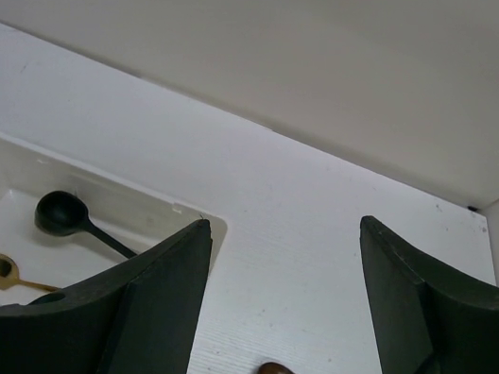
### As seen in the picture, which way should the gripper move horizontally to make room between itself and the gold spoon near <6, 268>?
right

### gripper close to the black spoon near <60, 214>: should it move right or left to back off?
right

